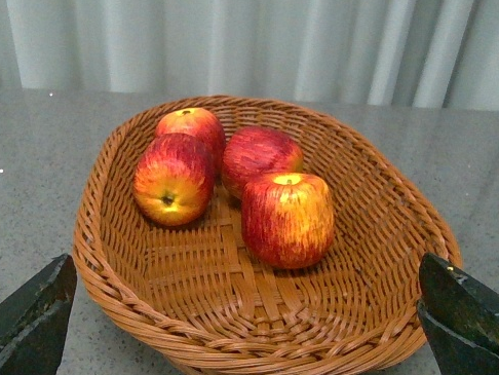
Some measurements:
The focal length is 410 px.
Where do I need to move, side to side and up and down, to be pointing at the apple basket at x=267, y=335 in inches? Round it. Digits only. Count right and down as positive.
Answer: +1, +6
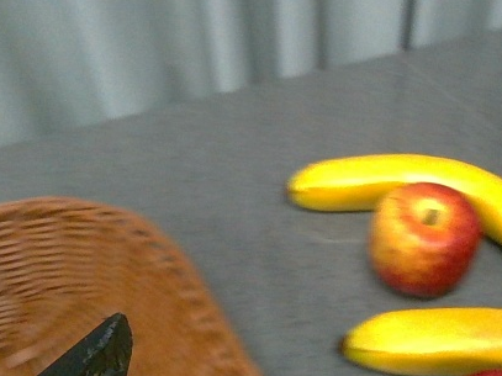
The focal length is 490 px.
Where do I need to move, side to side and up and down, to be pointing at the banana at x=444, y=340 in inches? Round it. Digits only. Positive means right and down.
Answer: +3, +5
